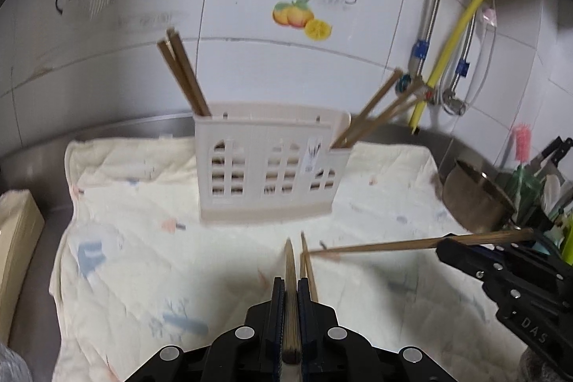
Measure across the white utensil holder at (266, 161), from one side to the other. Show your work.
True span: about 15.1 cm
Edges: (272, 104), (272, 220)
Apparent span = 220 - 104 = 116 px
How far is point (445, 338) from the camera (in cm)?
22.5
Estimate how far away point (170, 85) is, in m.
0.27
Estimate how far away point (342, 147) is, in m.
0.29
